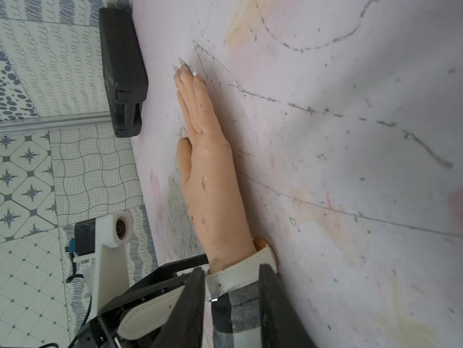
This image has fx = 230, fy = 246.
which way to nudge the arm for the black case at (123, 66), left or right The answer is left.
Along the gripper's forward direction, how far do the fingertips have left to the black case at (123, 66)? About 396mm, forward only.
